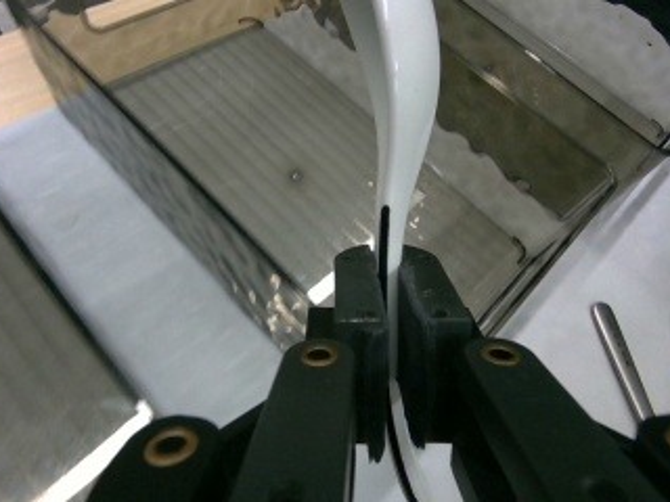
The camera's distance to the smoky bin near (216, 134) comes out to 10.8 inches.
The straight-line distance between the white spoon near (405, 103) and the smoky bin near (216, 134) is 8.4 inches.
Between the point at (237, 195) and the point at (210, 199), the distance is 3.6 inches.
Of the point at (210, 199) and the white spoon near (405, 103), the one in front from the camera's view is the white spoon near (405, 103).
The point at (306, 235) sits 9.9 inches from the camera.
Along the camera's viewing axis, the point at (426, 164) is 11.3 inches out.
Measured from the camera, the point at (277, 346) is 8.6 inches away.
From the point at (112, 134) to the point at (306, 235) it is 4.2 inches.
